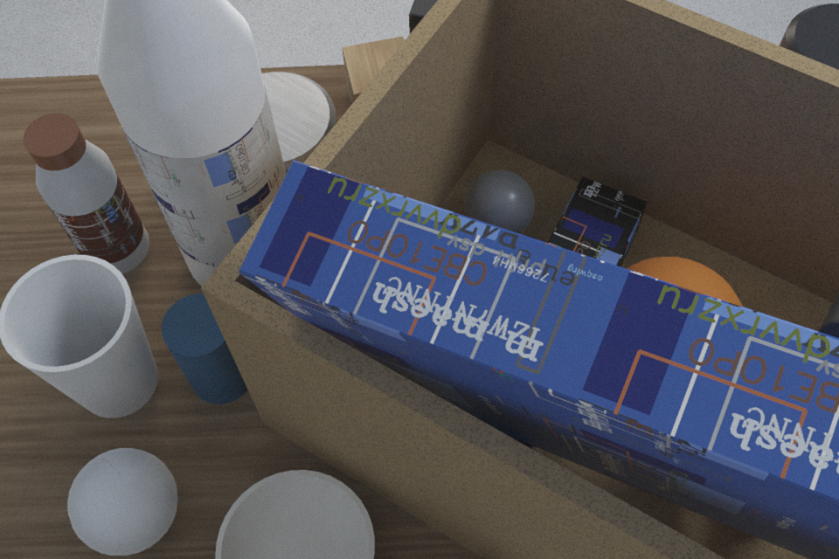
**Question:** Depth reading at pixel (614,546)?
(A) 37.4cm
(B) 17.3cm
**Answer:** (A) 37.4cm

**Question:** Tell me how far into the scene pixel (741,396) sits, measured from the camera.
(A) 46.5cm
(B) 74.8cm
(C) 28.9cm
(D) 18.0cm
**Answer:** (C) 28.9cm

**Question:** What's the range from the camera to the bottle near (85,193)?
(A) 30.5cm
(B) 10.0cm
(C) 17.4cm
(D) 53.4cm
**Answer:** (D) 53.4cm

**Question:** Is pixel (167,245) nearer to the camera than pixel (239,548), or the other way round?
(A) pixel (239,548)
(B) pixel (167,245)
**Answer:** (A) pixel (239,548)

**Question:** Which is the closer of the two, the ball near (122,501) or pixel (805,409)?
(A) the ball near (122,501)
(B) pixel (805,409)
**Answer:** (B) pixel (805,409)

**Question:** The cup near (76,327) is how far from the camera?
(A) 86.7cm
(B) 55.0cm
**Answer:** (B) 55.0cm

